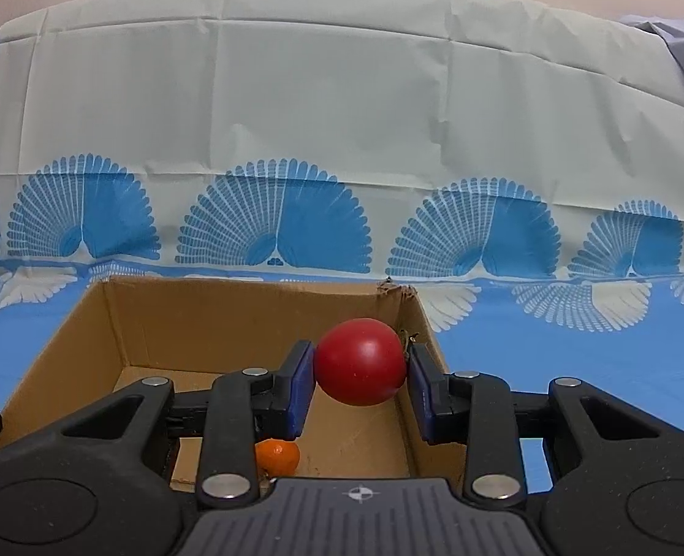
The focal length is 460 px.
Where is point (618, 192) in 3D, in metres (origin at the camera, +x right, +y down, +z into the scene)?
(0.453, -0.134, 0.645)

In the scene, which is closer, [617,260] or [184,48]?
[184,48]

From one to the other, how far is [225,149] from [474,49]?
1.251 feet

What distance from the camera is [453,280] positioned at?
66.4 centimetres

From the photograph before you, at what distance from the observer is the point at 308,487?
0.06 m

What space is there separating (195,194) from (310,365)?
52.5 cm

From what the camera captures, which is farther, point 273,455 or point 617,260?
point 617,260

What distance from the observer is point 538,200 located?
2.092 feet

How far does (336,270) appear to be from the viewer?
0.66 m

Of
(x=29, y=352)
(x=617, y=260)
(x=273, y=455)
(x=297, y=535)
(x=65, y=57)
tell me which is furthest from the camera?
(x=617, y=260)

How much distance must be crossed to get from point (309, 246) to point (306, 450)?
34.2 cm

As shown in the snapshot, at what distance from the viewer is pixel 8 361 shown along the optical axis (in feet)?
1.43

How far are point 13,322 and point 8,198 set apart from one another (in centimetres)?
20.9

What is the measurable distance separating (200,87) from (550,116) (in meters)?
0.51

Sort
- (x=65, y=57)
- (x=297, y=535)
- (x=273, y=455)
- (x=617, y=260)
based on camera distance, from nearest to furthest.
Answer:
(x=297, y=535)
(x=273, y=455)
(x=65, y=57)
(x=617, y=260)

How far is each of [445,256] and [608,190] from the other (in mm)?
300

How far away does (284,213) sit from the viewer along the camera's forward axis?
62.5cm

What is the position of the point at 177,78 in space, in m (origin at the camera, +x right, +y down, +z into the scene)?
(-0.231, -0.271, 0.562)

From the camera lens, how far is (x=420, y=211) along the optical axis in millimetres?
640

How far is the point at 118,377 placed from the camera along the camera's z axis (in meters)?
0.41

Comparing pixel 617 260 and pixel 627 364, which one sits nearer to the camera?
pixel 627 364

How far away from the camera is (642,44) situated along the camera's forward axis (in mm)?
592

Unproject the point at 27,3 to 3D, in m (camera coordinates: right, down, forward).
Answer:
(-0.619, -0.510, 0.609)
